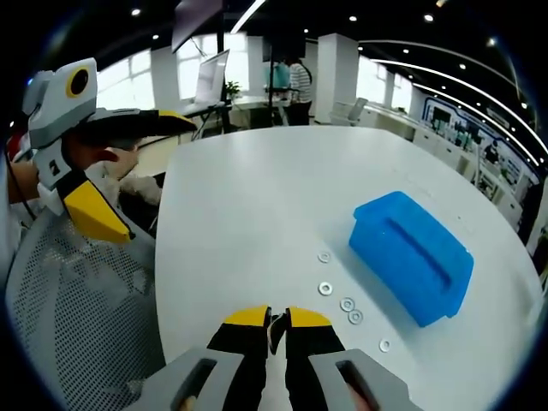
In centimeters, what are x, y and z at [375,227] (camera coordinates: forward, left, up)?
(17.0, -10.4, -0.9)

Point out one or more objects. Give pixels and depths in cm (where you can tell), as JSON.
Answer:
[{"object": "tweezers", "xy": [276, 330]}, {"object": "desk", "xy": [248, 205], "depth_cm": 28.2}]

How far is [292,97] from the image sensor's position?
1.857 meters

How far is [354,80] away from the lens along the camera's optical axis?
10.024 ft

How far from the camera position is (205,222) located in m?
0.253

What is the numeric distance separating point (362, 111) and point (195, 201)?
328.1 centimetres

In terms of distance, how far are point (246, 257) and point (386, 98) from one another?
6523mm

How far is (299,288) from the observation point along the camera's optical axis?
179mm

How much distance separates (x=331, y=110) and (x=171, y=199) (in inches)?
157.49

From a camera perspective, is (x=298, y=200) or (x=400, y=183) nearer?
(x=298, y=200)

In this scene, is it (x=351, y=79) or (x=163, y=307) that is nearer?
(x=163, y=307)

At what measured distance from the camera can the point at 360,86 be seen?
364.6 centimetres

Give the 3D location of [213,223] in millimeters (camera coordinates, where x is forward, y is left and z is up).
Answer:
(251, 91, -7)

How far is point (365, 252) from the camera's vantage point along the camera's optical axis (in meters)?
0.197

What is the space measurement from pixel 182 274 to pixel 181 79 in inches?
172.95

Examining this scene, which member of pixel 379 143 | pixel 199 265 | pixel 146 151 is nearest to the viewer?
pixel 199 265

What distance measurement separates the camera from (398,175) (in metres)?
0.394

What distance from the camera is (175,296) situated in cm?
16.3
